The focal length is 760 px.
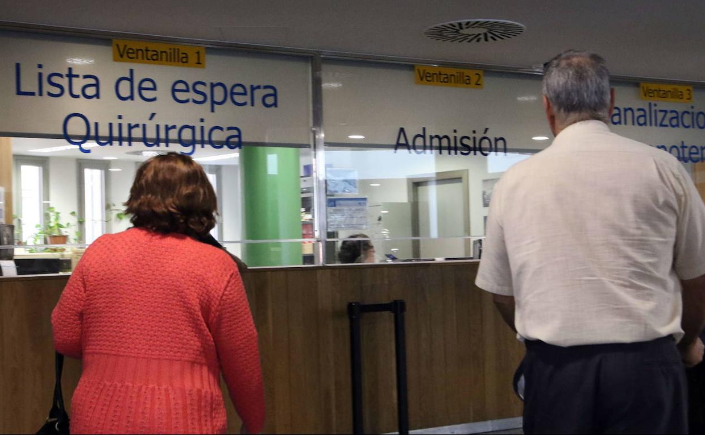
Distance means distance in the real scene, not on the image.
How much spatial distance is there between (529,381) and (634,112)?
4.10 m

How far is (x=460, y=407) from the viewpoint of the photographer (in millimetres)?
4887

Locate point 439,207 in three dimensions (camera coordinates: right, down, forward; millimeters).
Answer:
(567, -67, 4988)

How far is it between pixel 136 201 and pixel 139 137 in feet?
7.63

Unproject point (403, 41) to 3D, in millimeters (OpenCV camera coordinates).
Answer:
(304, -1052, 4554)

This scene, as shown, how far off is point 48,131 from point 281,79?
1370mm

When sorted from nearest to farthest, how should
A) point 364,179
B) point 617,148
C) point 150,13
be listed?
point 617,148 < point 150,13 < point 364,179

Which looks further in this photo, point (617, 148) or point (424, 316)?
point (424, 316)

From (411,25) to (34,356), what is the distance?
268cm

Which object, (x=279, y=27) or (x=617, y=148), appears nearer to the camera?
(x=617, y=148)

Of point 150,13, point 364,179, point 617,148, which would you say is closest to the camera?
point 617,148

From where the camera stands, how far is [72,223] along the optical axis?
4126 millimetres

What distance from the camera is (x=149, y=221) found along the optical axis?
2051 mm

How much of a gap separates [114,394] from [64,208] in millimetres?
2416

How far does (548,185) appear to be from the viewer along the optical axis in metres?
1.91

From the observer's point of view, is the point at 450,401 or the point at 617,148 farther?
the point at 450,401

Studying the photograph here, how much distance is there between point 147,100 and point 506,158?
239 centimetres

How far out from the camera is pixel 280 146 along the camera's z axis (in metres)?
4.60

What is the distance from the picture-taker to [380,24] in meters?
4.21

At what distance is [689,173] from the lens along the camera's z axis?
222 inches

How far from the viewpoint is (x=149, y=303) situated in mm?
1952

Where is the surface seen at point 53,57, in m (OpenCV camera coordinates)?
(-1.61, -0.86, 4.11)

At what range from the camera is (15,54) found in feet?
13.2
